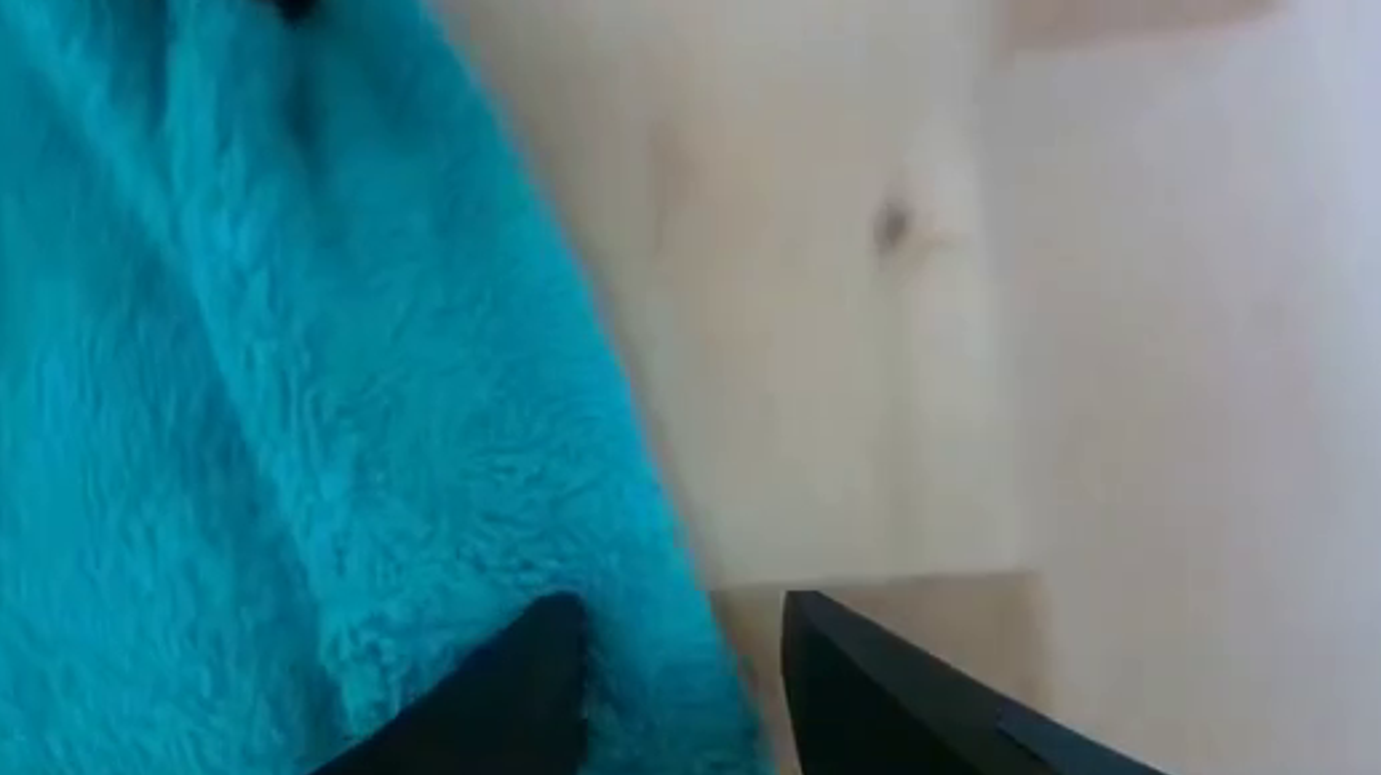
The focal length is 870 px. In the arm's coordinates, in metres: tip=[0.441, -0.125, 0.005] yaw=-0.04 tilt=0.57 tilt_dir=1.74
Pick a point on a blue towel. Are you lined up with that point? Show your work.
Blue towel: at (241, 431)
Going straight down, the gripper lands at: (677, 634)
Offset right in the picture ≈ -0.060 m
Offset up in the picture ≈ 0.028 m
Picture right, in the arm's axes = (cos(yaw), sin(yaw)) = (cos(-0.04), sin(-0.04)) = (0.999, -0.040)
Picture up, in the arm's axes = (-sin(yaw), cos(yaw)) = (0.040, 0.999)
Move = offset right × picture right + offset up × picture up = -0.060 × (0.999, -0.040) + 0.028 × (0.040, 0.999) = (-0.059, 0.030) m
New position = tip + move = (0.441, -0.125) + (-0.059, 0.030) = (0.382, -0.095) m
Length of the move = √((-0.059)² + 0.030²) = 0.066 m
Lined up (within 0.02 m)? 0.066 ≥ 0.02, so no
